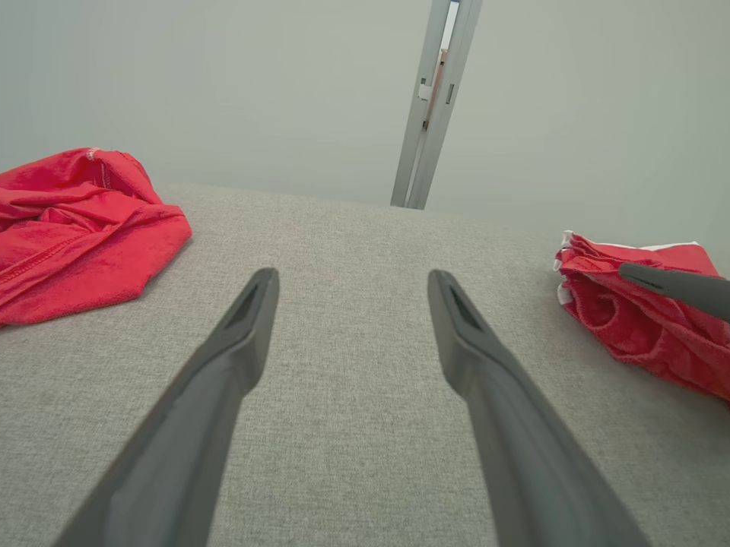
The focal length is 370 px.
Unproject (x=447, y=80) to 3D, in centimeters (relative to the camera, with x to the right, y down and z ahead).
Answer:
(15.4, -36.2, 68.9)

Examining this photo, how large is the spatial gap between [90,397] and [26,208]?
15.8 centimetres

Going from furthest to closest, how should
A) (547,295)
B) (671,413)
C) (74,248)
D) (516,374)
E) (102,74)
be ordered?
(102,74)
(547,295)
(671,413)
(74,248)
(516,374)

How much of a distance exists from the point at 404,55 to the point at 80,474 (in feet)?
2.40

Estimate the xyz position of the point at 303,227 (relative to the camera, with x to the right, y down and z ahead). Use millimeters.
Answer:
(-67, -50, 391)

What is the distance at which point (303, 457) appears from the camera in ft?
0.65

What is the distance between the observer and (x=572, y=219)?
2.843ft

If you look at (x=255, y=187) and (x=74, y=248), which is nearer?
(x=74, y=248)

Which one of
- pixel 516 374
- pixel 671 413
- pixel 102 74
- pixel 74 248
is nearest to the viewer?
pixel 516 374

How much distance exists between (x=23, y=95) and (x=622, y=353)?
999 mm

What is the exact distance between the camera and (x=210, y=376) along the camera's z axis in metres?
0.07

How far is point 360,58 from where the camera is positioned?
66.0 cm

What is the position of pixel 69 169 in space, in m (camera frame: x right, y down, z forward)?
(-0.269, -0.095, 0.311)

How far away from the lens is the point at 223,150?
0.73 meters

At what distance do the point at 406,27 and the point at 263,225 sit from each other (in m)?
0.50

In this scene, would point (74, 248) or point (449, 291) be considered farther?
point (74, 248)

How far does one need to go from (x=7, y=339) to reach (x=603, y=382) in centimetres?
40.6

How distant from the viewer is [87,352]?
0.22m

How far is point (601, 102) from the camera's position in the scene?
0.73 m

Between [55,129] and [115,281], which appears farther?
[55,129]

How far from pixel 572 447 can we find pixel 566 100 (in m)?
0.83

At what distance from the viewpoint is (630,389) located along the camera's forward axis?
0.907 feet

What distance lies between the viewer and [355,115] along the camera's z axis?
0.71 metres
